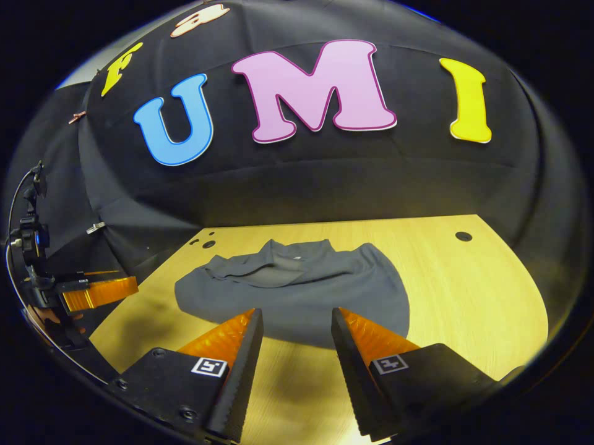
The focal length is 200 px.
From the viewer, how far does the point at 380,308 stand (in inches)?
11.44

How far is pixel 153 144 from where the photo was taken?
0.471 m

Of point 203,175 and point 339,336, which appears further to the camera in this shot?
point 203,175

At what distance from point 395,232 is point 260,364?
51.4 centimetres

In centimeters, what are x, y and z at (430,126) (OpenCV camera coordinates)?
(33.7, -27.7, 36.0)

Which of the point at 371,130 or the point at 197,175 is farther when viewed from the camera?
the point at 197,175

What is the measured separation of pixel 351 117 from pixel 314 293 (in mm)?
452

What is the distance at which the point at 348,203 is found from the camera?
59.5cm

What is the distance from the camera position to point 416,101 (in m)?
0.326

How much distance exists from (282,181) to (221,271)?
33.9 cm

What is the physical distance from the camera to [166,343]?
10.92 inches

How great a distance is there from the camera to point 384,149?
0.441 metres

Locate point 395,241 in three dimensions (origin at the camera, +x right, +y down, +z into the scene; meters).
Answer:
(0.270, 0.057, 0.499)

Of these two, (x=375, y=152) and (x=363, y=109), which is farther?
(x=375, y=152)

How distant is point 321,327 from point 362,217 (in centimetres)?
43.7

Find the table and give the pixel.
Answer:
[472,296]

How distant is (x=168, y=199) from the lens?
692 millimetres

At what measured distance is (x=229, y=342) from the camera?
0.296ft
